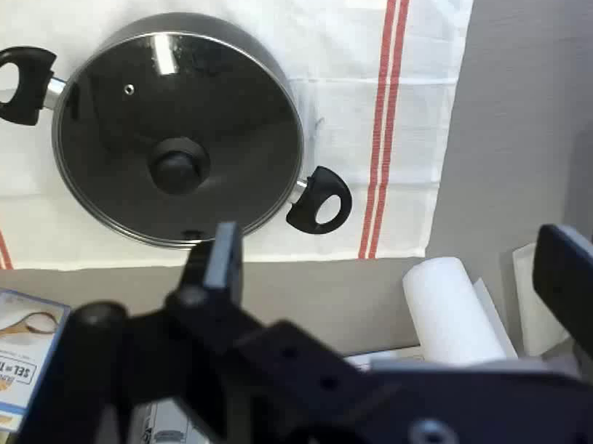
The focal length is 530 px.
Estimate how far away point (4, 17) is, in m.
0.565
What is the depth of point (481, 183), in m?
0.703
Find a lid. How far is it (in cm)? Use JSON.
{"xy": [177, 132], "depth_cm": 50.8}
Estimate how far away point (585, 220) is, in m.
0.744
